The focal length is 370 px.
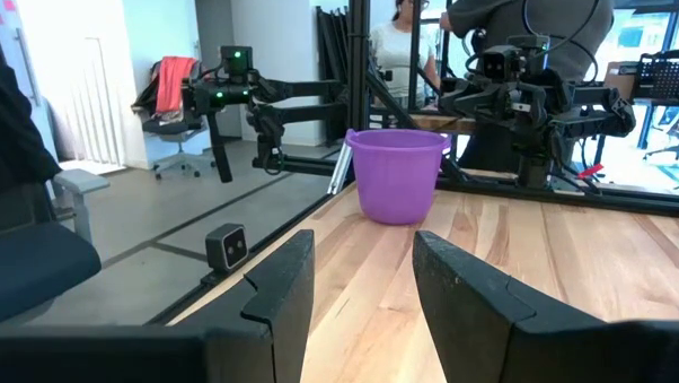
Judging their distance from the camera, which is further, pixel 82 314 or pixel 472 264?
pixel 82 314

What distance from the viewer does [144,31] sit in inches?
174.24

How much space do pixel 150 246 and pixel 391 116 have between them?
2.322 m

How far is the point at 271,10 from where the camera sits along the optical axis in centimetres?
501.1

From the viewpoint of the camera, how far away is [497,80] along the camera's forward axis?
1.905 ft

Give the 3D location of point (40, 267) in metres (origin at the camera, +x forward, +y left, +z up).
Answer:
(1.083, 0.894, -0.226)

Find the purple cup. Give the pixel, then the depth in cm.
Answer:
(397, 173), 54.1 cm

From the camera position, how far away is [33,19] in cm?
419.1

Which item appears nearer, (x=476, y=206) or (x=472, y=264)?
(x=472, y=264)

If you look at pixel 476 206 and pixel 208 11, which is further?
pixel 208 11

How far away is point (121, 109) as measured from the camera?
444.0cm

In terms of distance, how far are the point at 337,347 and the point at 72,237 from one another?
1313 millimetres

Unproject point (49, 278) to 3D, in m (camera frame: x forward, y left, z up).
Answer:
(1.052, 0.842, -0.252)

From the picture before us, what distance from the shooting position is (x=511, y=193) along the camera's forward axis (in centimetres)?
70.9

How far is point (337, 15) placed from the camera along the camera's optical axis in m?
5.105

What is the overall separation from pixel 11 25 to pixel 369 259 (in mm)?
5332

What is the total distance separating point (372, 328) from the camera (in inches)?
13.97

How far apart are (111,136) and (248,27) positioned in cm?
235.3
